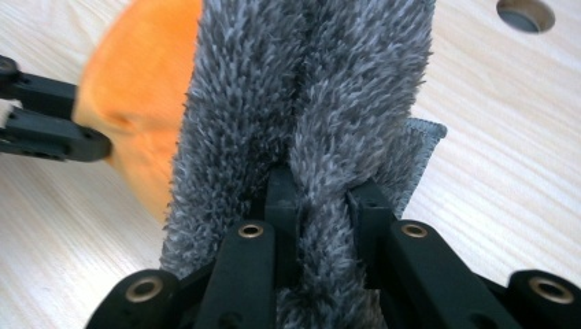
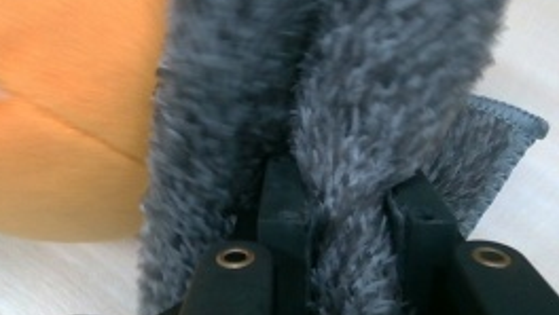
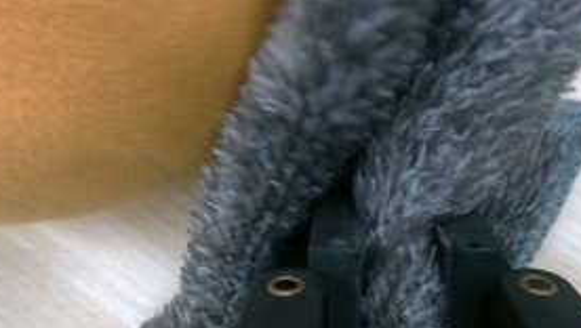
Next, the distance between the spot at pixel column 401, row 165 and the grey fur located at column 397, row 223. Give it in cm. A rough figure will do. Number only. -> 1
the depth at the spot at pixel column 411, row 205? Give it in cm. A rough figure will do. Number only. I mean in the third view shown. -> 8
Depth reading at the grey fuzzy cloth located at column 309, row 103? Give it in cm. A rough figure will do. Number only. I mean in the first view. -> 8
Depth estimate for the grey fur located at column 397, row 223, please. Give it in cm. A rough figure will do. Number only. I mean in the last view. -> 8
